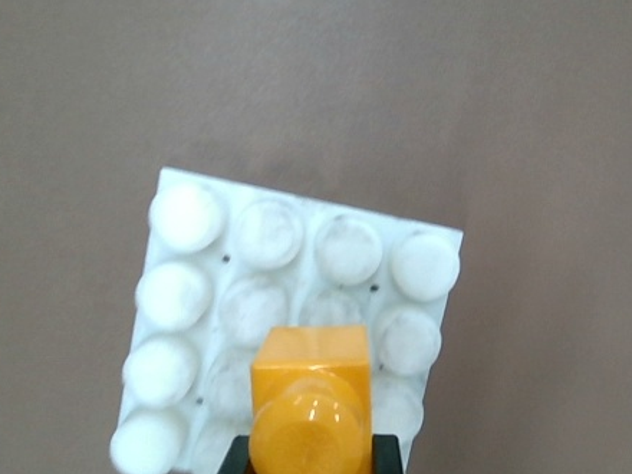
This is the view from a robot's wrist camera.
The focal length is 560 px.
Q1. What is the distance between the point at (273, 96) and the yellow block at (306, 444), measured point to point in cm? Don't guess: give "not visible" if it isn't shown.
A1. 15.2 centimeters.

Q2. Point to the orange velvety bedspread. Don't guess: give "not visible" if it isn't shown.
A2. not visible

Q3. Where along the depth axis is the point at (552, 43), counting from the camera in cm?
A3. 23.4 centimeters.

